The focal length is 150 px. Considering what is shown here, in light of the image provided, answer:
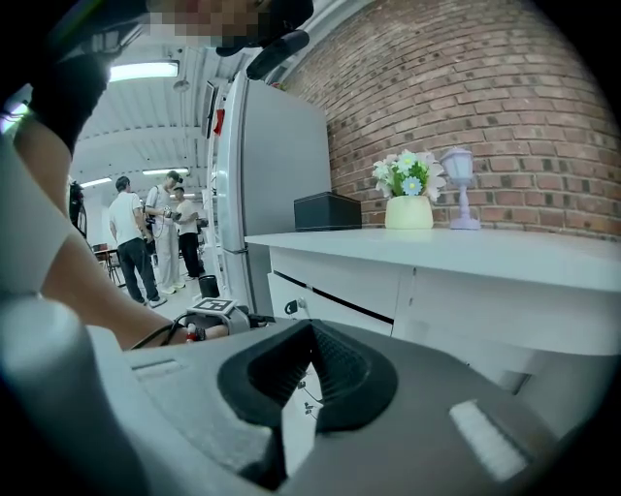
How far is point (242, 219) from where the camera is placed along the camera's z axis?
1.677ft

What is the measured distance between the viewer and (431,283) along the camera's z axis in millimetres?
110

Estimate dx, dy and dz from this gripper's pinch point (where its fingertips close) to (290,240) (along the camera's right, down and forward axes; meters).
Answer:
(-0.015, -0.061, 0.066)

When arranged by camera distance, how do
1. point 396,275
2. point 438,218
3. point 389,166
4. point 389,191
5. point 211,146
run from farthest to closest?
point 211,146, point 438,218, point 389,191, point 389,166, point 396,275

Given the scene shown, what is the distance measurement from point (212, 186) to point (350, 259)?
110.3 cm

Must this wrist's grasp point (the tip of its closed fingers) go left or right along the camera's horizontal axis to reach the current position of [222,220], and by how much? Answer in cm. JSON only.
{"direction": "left", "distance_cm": 40.8}

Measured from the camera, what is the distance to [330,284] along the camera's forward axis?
214 millimetres

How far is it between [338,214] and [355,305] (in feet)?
0.821

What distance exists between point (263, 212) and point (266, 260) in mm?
191

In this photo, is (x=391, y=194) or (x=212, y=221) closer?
(x=391, y=194)

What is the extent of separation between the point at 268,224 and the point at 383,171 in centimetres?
44.7

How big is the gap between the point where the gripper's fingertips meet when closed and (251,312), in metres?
0.534

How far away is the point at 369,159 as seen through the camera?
0.661 meters

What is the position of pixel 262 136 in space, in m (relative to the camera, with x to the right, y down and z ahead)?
(-0.199, -0.474, 0.523)

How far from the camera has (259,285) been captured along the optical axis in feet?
1.852

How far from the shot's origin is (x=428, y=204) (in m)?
0.277

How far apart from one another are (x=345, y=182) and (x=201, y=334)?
0.889 metres

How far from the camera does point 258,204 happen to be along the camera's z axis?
54.6 cm

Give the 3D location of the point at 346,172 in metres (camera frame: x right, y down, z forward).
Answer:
(0.216, -0.431, 0.783)

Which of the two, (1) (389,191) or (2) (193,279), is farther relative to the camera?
(2) (193,279)

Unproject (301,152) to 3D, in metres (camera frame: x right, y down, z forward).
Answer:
(-0.040, -0.471, 0.655)

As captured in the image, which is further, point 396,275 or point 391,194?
point 391,194

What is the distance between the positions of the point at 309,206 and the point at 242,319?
0.303 meters

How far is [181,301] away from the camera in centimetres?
148.4

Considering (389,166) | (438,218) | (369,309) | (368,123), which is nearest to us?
(369,309)

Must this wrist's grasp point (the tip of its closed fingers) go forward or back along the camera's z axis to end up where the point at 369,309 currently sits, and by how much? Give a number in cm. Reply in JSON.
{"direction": "forward", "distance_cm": 5.7}

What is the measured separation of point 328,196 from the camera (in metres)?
0.343
